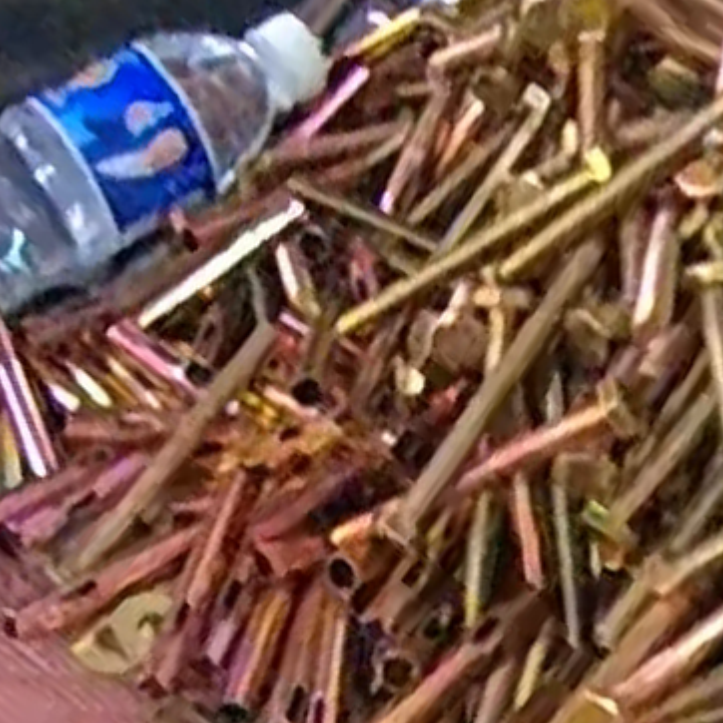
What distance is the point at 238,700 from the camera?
16.53 inches

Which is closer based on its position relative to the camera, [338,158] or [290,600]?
[290,600]

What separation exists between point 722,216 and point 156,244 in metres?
0.217

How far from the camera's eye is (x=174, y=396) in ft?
1.635

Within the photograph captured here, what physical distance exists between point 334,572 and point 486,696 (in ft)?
0.190

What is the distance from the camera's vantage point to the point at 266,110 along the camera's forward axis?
557 millimetres

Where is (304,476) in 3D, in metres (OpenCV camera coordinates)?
(-0.018, 0.036, 0.458)

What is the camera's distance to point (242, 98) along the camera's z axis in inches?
21.58

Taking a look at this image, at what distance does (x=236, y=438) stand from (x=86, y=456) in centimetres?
4.9

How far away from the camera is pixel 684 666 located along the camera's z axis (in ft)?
1.292

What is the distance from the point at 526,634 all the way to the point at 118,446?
14.5cm

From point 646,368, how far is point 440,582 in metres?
0.088

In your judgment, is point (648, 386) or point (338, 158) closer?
point (648, 386)

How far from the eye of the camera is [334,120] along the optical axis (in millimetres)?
575

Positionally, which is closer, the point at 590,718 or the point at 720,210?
the point at 590,718

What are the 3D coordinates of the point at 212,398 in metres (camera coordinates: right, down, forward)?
(-0.048, 0.012, 0.477)

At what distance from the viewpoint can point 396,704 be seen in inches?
15.62

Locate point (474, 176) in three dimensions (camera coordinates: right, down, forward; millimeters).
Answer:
(41, -66, 538)

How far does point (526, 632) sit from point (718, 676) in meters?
0.064

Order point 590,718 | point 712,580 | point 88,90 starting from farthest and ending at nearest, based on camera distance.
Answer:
point 88,90
point 712,580
point 590,718

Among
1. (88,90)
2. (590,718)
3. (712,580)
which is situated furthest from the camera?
(88,90)

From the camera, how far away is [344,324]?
483 millimetres

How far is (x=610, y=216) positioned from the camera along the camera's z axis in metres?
0.437
